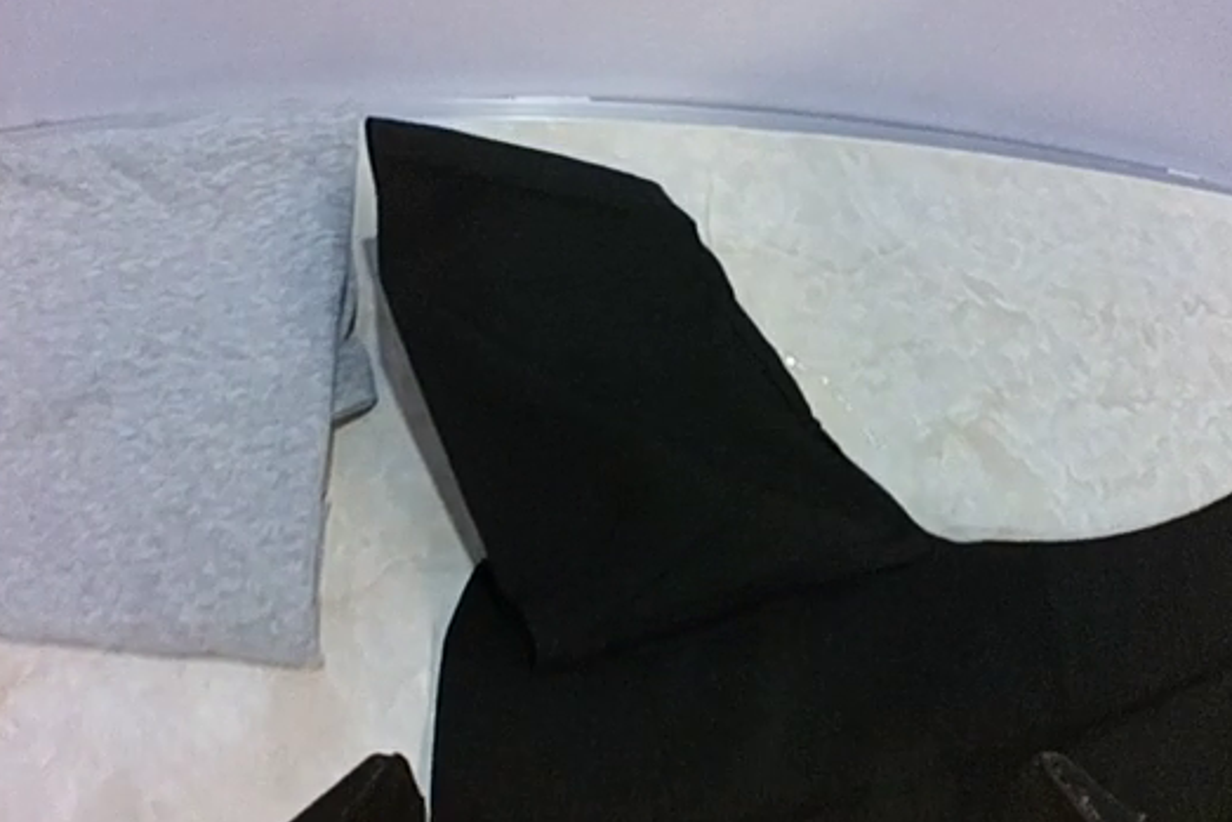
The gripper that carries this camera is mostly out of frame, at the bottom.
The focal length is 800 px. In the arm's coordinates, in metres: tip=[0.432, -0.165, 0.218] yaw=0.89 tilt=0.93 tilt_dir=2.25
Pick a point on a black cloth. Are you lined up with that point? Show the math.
Black cloth: pixel (743, 707)
Going straight down, the gripper lands at: (564, 777)
Gap right in the image ≈ 0.071 m
Gap up in the image ≈ 0.030 m
Image right, in the arm's axes = (cos(yaw), sin(yaw)) = (cos(0.89), sin(0.89)) = (0.629, 0.777)
Image up, in the arm's axes = (-sin(yaw), cos(yaw)) = (-0.777, 0.629)
Move = gap right × image right + gap up × image up = 0.071 × (0.629, 0.777) + 0.030 × (-0.777, 0.629) = (0.021, 0.074) m
Goal = tip + move = (0.432, -0.165) + (0.021, 0.074) = (0.453, -0.091) m
Distance to move = √(0.021² + 0.074²) = 0.077 m
Lined up (within 0.02 m)? 0.077 ≥ 0.02, so no
